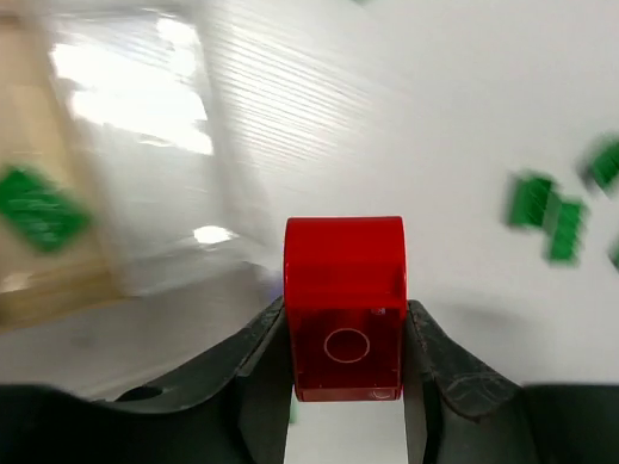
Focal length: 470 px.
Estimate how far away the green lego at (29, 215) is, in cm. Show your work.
Physical size ≈ 3.3 cm
Opposite edges: (16, 231), (54, 188)
Size in the image = √((54 − 16)² + (231 − 188)²) = 57 px
Depth = focal length × physical size / size in the image = 470 × 3.3 / 57 = 27.2 cm
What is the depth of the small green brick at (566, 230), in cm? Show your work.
Physical size ≈ 6.1 cm
Opposite edges: (561, 263), (571, 200)
Size in the image = √((571 − 561)² + (263 − 200)²) = 64 px
Depth = focal length × physical size / size in the image = 470 × 6.1 / 64 = 44.8 cm
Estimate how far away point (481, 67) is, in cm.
38.0
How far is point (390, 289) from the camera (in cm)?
12.4
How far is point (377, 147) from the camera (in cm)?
35.7
